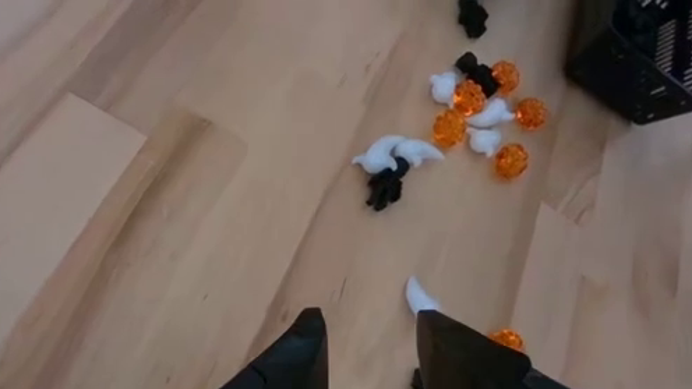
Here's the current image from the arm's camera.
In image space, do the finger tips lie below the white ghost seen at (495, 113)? Yes
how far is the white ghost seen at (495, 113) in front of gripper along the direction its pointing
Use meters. 0.226 metres
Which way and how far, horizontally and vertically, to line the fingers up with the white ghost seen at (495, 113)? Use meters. Right: 0.096 metres and up: 0.041 metres
